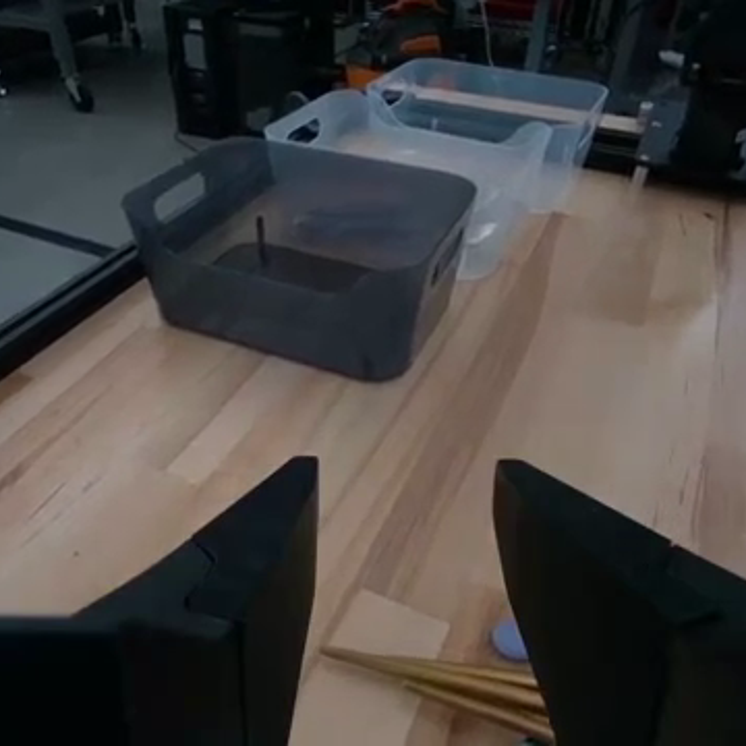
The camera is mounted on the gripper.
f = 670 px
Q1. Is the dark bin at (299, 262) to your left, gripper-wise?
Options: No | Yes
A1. Yes

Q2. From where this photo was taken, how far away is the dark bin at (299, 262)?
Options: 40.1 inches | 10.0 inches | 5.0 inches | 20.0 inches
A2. 20.0 inches

